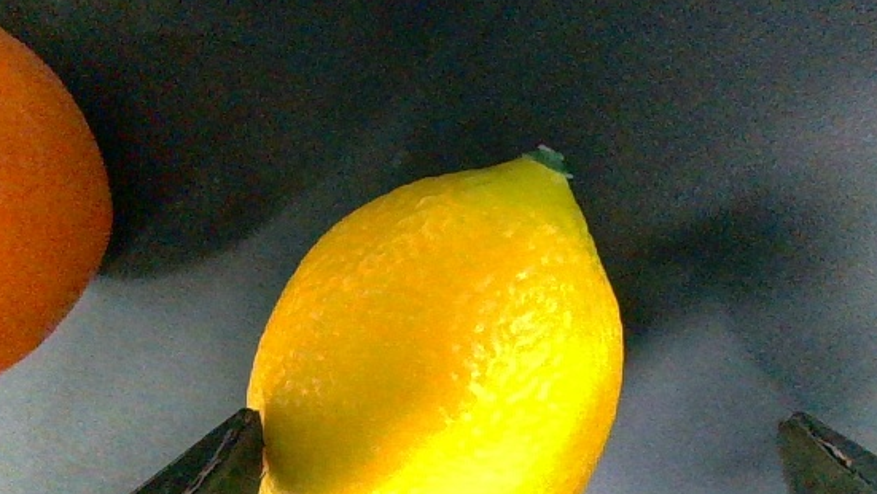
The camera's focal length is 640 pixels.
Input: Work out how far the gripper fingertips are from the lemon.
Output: 21 mm.
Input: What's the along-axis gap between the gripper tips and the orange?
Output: 47 mm.
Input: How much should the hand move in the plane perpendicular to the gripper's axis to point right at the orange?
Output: Left 100 mm and up 23 mm.
